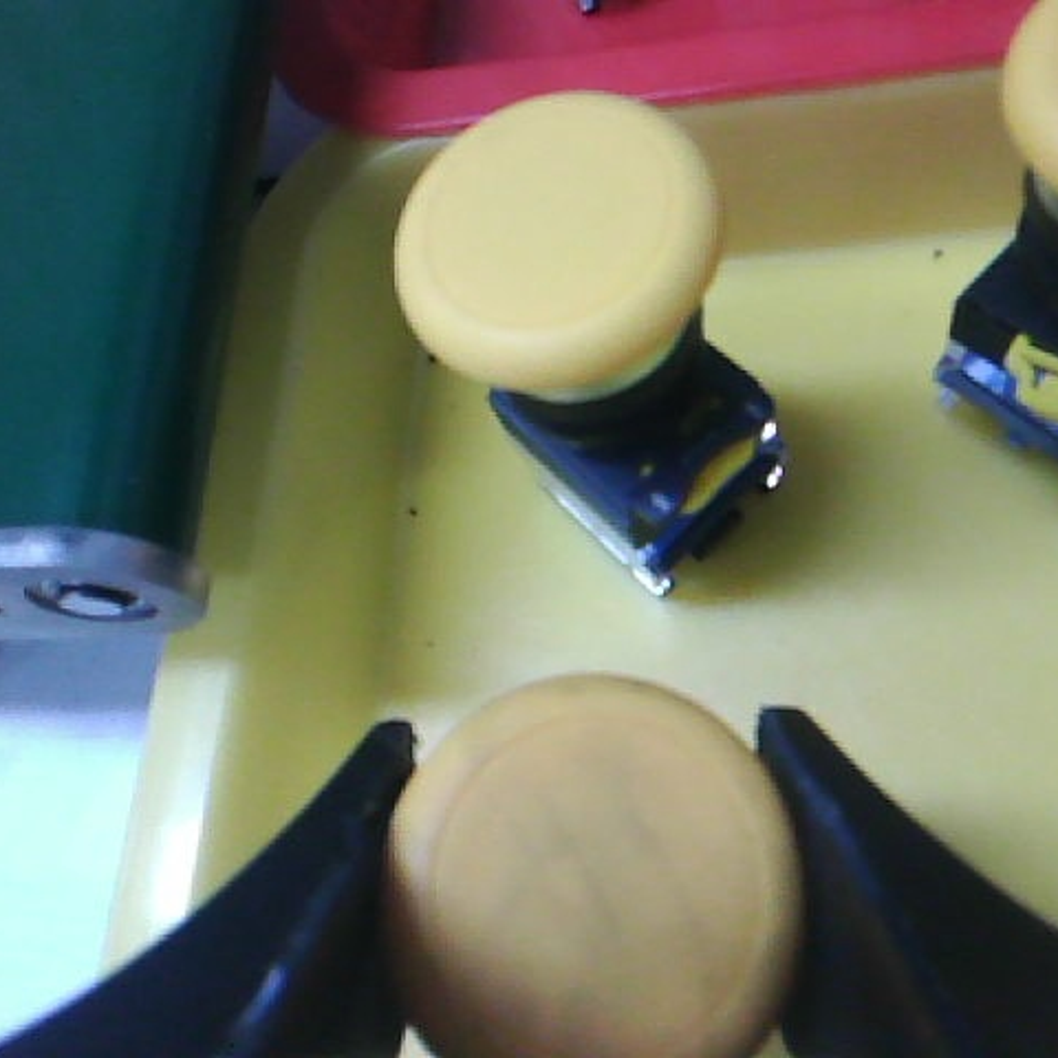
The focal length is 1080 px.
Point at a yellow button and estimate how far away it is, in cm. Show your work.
Pixel: (558, 232)
Endpoints: (397, 242), (717, 242)
Apparent size = 717 - 397 = 320 px
True size: about 3.7 cm
Depth = focal length * true size / apparent size = 1080 * 3.7 / 320 = 12.5 cm
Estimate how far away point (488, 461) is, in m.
0.200
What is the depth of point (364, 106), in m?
0.196
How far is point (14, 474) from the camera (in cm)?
13.2
